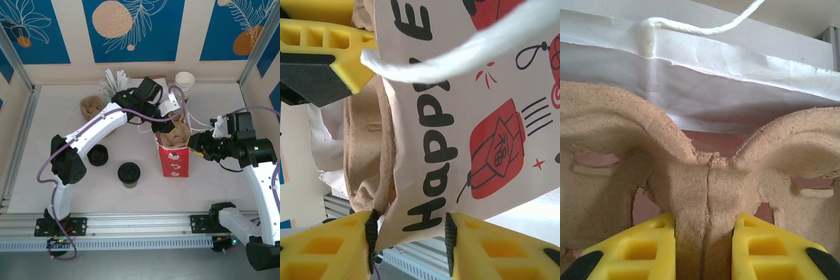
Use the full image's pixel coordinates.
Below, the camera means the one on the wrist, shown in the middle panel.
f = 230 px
how far is the hand from the bag seen at (457, 133) at the finger tips
Use inches. Number only.
1.6
